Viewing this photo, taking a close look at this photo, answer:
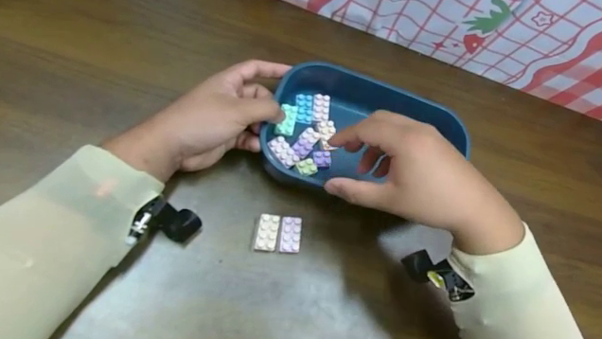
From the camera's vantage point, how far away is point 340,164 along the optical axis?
1.787 feet

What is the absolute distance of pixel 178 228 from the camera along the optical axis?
0.463 metres

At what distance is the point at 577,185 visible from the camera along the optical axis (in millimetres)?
641

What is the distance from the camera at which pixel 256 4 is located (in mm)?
636

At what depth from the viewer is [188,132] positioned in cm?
44.6

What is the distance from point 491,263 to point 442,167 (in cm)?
9.6

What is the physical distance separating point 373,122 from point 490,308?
20.3 cm

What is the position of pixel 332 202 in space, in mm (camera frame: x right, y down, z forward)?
(39, 43, 558)

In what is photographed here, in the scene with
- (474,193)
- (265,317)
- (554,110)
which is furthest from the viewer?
(554,110)

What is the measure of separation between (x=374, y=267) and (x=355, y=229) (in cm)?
5.0

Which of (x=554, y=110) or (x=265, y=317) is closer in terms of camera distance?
(x=265, y=317)

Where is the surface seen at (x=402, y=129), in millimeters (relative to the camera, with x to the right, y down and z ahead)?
(89, -38, 399)

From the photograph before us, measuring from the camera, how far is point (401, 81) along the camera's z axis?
627 millimetres

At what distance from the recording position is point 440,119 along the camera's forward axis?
0.568 m

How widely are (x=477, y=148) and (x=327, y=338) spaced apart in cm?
33.0

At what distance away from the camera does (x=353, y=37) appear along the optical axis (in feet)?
2.159

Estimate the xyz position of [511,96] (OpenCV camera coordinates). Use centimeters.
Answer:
(33.3, -12.5, 68.0)

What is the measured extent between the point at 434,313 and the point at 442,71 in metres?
0.382

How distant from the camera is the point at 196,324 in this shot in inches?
18.71

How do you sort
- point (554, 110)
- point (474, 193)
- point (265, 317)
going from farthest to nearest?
point (554, 110)
point (265, 317)
point (474, 193)

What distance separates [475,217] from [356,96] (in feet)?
0.879
